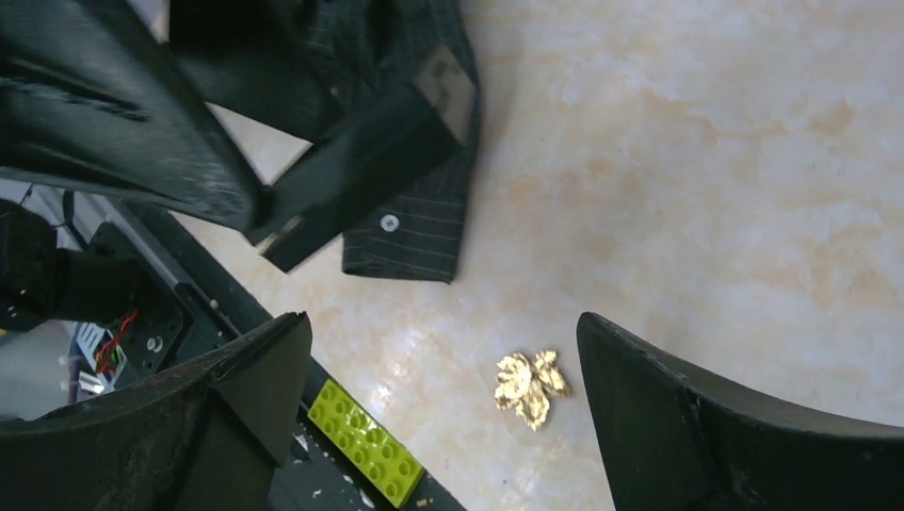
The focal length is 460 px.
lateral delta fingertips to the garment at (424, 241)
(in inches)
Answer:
left by 0.5 in
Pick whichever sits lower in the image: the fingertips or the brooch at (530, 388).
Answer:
the brooch at (530, 388)
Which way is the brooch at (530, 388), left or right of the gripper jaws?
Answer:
right
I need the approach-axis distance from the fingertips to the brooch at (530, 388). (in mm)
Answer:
31 mm
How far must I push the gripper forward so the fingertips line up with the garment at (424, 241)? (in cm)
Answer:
12.5 cm
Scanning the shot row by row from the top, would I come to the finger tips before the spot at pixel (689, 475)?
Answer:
yes
